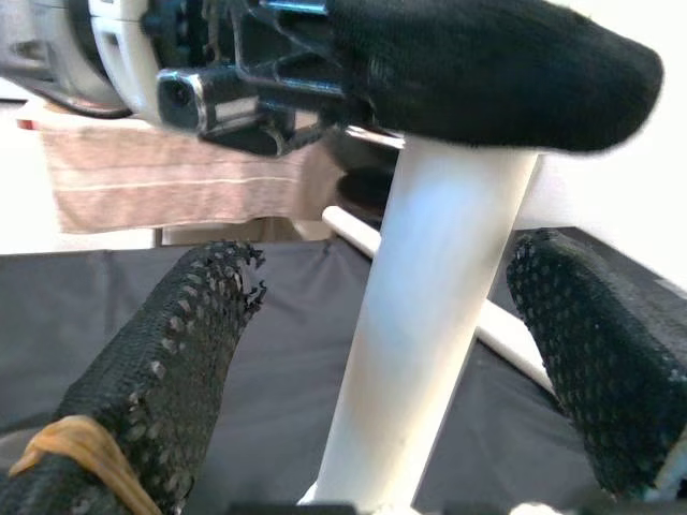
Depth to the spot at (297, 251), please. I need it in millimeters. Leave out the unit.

499

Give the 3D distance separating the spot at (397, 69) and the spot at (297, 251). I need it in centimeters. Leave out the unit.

43.4

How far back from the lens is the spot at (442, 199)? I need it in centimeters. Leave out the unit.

8.2

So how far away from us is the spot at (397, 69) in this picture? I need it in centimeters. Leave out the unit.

7.1

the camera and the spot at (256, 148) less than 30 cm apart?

Yes.

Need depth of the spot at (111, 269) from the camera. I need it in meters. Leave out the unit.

0.398

